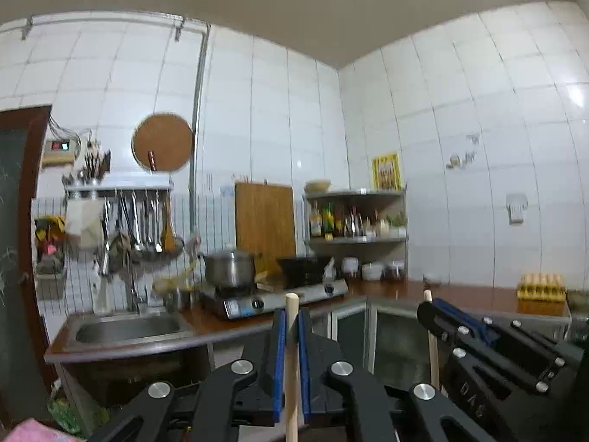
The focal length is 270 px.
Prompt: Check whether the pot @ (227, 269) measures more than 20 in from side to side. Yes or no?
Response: No

